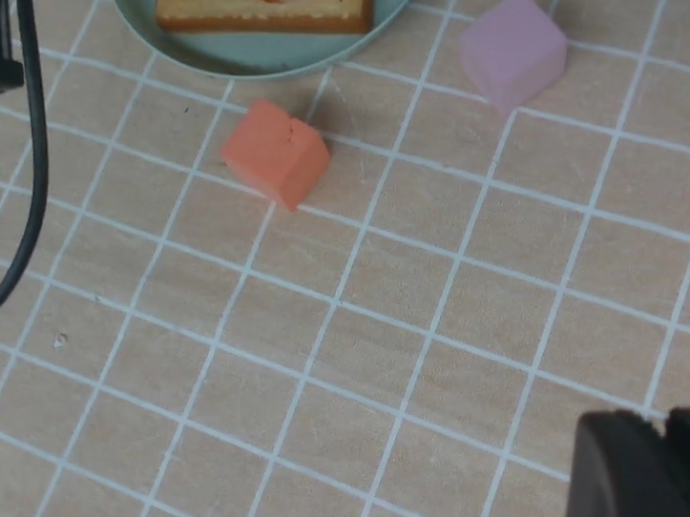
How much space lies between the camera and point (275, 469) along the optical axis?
0.40 metres

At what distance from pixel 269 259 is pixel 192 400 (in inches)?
3.09

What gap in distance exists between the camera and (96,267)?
44.4 centimetres

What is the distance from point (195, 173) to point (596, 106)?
0.20 meters

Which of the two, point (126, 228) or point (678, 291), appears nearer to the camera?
point (678, 291)

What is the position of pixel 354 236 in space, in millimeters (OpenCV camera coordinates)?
(5, -11, 425)

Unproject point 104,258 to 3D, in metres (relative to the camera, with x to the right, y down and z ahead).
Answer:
(-0.125, 0.000, 0.445)

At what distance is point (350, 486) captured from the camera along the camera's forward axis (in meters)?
0.39

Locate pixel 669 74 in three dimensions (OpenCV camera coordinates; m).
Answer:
(0.153, -0.087, 0.422)

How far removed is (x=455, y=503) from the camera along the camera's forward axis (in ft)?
1.26

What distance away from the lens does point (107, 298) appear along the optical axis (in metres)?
0.44

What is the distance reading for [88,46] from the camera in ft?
1.59

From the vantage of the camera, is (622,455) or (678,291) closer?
(622,455)

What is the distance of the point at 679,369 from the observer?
1.258 ft

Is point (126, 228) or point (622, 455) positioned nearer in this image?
point (622, 455)

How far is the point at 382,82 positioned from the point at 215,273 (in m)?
0.13

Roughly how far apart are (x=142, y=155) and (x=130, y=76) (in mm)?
48

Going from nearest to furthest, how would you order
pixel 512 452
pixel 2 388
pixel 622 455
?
pixel 622 455 → pixel 512 452 → pixel 2 388

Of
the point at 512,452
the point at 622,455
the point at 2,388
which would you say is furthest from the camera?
the point at 2,388

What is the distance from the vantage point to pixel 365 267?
420mm

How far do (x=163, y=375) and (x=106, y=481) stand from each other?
57mm

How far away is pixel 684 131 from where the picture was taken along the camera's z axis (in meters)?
0.41

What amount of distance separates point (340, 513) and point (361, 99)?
20.5 centimetres
